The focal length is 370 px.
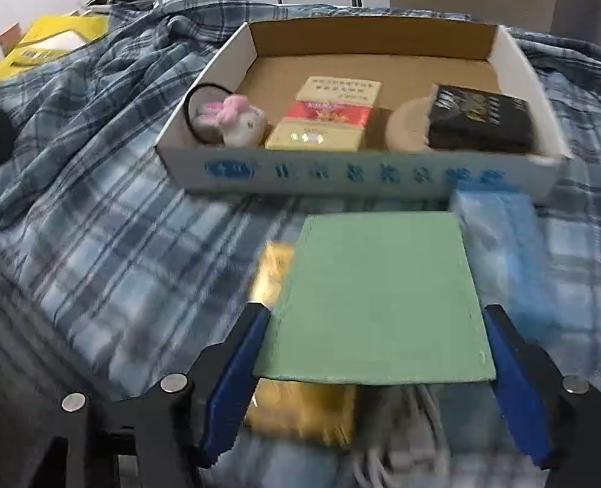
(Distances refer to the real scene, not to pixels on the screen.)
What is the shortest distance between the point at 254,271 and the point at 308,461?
0.100m

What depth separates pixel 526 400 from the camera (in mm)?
66

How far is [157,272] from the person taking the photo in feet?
0.679

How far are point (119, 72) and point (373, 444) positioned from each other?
403 mm

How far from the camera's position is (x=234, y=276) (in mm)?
198

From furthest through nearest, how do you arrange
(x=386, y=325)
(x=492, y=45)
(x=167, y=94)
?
1. (x=167, y=94)
2. (x=492, y=45)
3. (x=386, y=325)

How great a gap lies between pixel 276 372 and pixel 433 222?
8.9 centimetres

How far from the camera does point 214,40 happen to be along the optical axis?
1.245 feet

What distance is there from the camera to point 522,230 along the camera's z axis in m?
0.151

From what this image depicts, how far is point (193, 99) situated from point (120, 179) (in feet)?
0.289

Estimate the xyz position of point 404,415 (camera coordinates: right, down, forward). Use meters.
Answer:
(0.039, 0.069, 0.133)

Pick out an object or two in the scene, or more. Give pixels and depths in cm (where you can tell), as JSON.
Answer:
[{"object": "pink plush hair tie", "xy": [232, 113]}, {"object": "blue plaid cloth", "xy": [88, 233], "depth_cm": 23.9}, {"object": "blue tissue pack", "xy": [511, 257], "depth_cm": 14.2}, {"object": "cardboard box", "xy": [360, 171], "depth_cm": 19.1}, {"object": "black pack", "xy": [478, 118], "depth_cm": 18.1}, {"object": "white cable", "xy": [402, 450]}]

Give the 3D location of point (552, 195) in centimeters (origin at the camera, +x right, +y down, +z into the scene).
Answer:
(15.3, -2.8, 18.8)

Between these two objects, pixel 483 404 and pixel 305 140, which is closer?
pixel 483 404

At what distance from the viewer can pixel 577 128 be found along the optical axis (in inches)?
8.50

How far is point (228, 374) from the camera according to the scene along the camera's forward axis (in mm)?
83

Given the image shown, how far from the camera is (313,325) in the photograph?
11.2 cm

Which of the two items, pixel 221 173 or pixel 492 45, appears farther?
pixel 492 45
